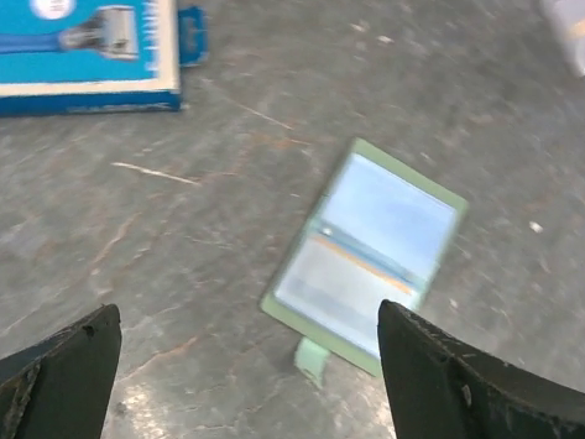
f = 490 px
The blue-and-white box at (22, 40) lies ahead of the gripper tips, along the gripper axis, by 11.0 inches.
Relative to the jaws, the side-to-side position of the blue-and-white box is 6.8 inches left.
